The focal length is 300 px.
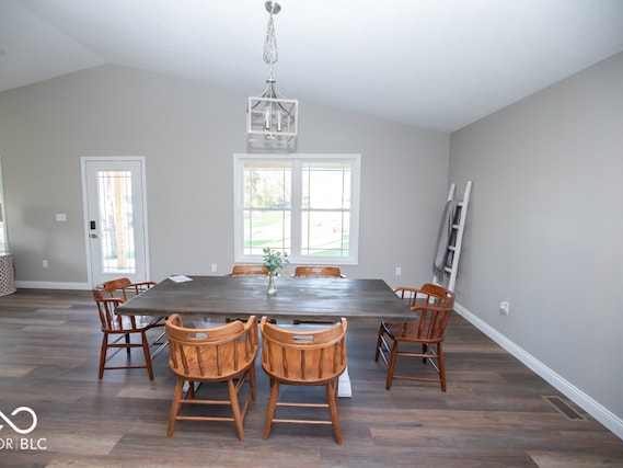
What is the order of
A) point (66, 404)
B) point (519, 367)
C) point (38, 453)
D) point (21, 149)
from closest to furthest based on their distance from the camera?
point (38, 453) < point (66, 404) < point (519, 367) < point (21, 149)

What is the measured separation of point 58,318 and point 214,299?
8.86 feet

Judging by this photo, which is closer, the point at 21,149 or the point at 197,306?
the point at 197,306

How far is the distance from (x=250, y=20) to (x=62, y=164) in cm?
386

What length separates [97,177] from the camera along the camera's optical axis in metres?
4.38

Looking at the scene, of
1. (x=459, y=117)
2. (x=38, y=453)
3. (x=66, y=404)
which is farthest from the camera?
(x=459, y=117)

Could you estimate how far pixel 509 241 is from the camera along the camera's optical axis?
9.97 ft

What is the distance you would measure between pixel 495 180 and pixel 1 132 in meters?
6.80

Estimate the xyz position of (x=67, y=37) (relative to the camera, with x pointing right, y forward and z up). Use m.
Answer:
(-2.92, 3.42, 2.34)

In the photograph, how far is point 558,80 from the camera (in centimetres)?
246

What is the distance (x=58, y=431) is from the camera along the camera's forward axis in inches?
70.4

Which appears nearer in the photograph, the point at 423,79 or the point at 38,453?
the point at 38,453

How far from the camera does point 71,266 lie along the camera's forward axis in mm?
4520

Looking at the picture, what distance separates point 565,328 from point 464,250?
1.55 metres

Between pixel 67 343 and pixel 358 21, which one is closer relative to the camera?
pixel 358 21

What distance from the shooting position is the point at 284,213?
4468 mm

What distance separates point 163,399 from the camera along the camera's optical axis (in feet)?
6.96

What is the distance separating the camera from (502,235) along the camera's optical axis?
3.15 meters

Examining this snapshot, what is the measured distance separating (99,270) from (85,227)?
0.69 m

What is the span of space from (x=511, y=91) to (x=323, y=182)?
7.76 ft

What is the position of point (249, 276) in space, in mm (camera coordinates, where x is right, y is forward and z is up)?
(-621, 2911, -420)

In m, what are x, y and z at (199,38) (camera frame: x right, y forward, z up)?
(-1.11, 2.91, 1.93)

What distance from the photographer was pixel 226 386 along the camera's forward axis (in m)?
2.30
